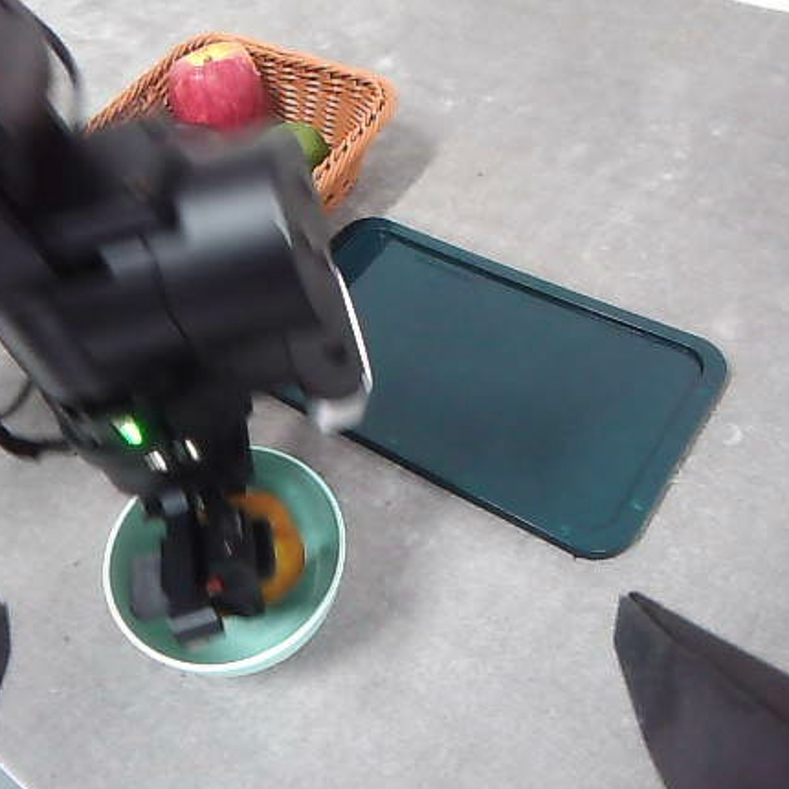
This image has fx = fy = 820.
The dark green plate at 544,402, relative to the gripper: left side or right side? Answer: Right
Moving forward 20 in along where it's aimed, does the hand stay short of the dark green plate at 544,402? Answer: No
